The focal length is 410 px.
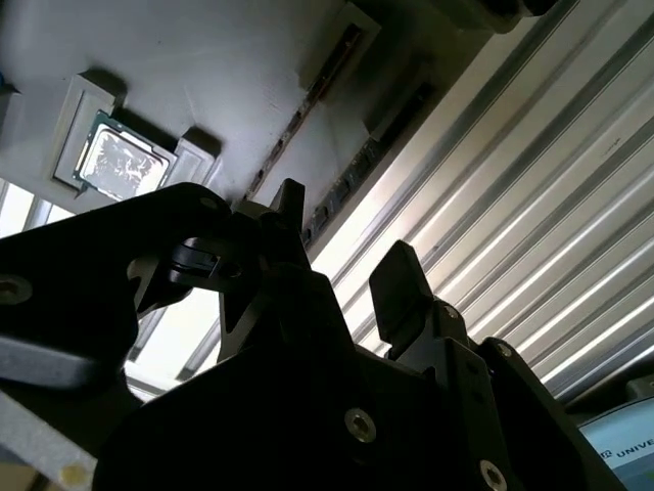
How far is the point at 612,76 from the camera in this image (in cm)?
18.4

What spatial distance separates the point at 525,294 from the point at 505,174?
3.29 inches

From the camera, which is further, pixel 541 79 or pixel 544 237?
pixel 544 237

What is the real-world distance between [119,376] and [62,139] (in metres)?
0.154

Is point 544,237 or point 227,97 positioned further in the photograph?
point 544,237

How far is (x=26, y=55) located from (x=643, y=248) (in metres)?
0.328

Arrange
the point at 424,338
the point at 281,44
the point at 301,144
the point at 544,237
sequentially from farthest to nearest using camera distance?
the point at 544,237 > the point at 301,144 > the point at 281,44 > the point at 424,338

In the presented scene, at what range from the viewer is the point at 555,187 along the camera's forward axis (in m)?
0.212

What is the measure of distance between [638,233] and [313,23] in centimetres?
21.2

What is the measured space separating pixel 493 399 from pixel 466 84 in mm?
150

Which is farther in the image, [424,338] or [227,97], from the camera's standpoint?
[227,97]

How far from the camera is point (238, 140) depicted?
190mm

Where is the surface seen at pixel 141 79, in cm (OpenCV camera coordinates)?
(-8.0, -7.2, 17.5)

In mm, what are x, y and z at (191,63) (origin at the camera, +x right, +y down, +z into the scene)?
(-58, -78, 172)

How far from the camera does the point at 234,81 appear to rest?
177mm

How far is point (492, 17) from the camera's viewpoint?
132 mm

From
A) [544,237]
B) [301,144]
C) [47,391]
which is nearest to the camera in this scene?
[47,391]

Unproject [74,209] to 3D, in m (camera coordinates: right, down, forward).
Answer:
(-0.129, -0.018, 0.205)

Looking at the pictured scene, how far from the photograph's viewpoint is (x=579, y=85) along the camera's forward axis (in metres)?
0.186

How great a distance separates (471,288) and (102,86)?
22.0cm

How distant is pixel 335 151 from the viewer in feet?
0.638

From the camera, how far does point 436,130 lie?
0.195 meters

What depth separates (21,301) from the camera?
0.062 meters
